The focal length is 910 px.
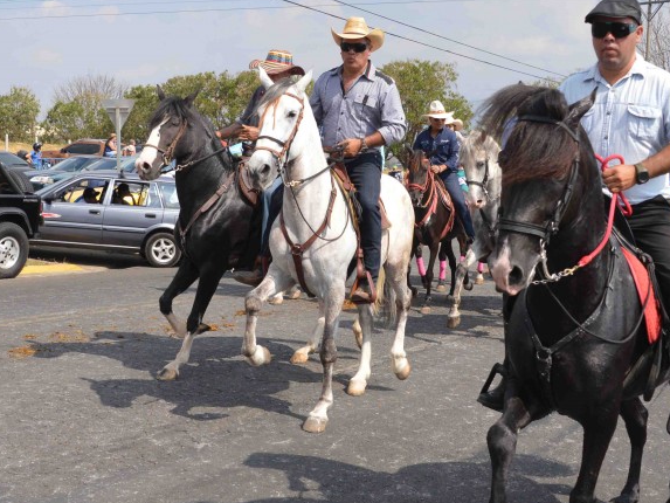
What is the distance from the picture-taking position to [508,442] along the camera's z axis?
420cm

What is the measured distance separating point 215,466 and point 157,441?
657mm

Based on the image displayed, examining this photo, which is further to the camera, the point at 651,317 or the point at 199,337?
the point at 199,337

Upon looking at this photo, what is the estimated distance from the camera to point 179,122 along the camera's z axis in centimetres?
821

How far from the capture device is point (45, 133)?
63711mm

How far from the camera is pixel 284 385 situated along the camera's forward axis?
8.18 metres

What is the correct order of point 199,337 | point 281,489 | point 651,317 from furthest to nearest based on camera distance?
point 199,337 → point 281,489 → point 651,317

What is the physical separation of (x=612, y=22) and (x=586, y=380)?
1.82m

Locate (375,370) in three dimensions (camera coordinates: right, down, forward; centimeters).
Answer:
(41, 119, 911)

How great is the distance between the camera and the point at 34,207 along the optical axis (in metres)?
15.7

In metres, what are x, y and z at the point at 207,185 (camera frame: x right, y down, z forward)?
(-1.16, -0.60, 8.29)

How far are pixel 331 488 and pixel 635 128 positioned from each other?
2784mm

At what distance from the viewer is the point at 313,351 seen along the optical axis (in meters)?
9.51

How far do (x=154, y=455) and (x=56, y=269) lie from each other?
39.0ft

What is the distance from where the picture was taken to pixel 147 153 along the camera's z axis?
7.88m

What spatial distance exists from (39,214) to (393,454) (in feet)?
36.4

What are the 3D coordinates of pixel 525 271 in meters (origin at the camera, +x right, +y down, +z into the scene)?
(0.76, 0.08, 3.65)

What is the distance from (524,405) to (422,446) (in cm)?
237

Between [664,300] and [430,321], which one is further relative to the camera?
[430,321]

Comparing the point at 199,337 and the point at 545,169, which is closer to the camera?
the point at 545,169

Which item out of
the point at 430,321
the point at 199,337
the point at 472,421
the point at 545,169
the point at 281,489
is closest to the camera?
the point at 545,169

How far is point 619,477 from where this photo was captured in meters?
6.22

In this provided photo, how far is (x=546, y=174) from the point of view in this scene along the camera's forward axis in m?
3.79
